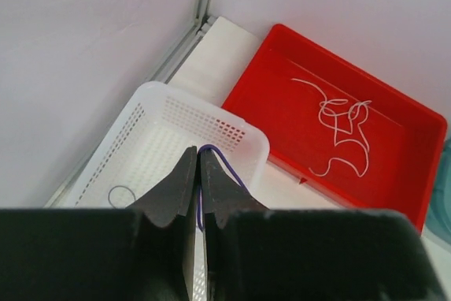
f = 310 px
Query: The red tray length?
Result: It measures roughly 43.7 centimeters.
Query: How far away from the viewer does the red tray sit?
Result: It's about 70.3 centimeters away.
